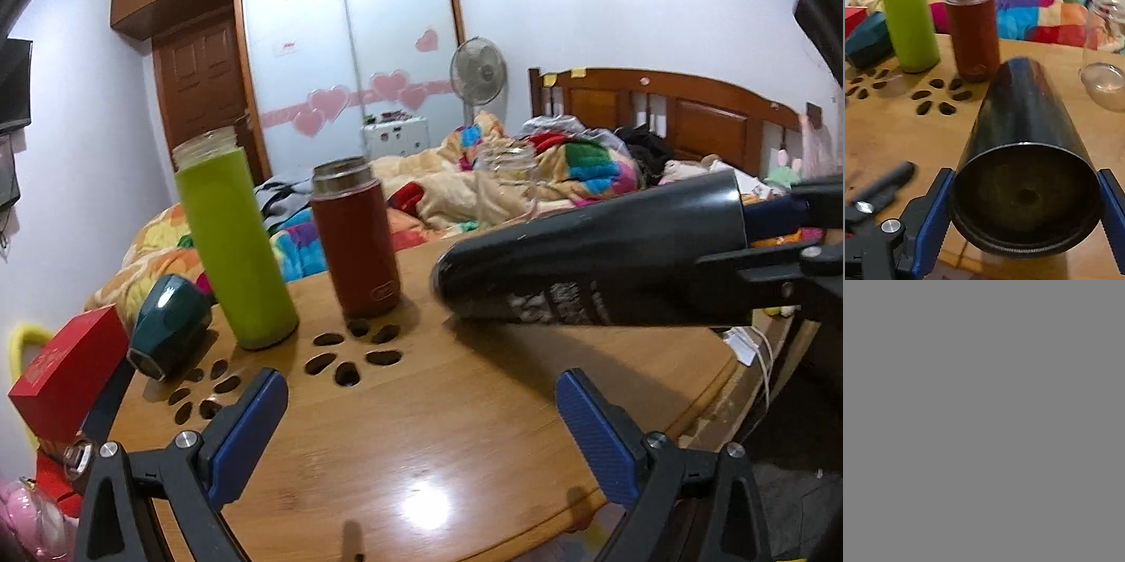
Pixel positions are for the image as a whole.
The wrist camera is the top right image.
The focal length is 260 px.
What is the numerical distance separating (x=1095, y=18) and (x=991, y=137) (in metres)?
0.232

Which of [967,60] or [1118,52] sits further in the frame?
[967,60]

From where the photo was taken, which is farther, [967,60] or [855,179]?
[967,60]

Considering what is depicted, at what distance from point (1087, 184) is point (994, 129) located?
0.049 meters

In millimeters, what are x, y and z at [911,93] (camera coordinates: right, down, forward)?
(-99, -59, 340)

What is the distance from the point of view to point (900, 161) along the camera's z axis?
26.6 centimetres

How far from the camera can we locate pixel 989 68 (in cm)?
32.2

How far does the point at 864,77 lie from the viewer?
15.26 inches

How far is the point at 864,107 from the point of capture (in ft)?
1.097

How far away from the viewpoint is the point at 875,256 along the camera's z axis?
0.071m

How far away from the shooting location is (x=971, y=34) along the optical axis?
0.933ft

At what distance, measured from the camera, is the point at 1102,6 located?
0.243 metres

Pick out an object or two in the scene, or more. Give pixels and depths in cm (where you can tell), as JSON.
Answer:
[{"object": "tall black cup", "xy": [1024, 133], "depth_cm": 10.6}, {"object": "clear glass jar", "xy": [1109, 38]}, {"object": "wooden table", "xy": [866, 133], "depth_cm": 30.0}]

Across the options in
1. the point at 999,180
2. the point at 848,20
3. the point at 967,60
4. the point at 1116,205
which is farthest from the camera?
the point at 848,20

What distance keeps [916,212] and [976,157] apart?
3.2cm

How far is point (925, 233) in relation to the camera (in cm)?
8.5

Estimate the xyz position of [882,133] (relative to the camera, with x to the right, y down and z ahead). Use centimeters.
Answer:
(-12.1, -0.5, 29.6)

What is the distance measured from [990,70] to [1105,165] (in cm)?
18.1
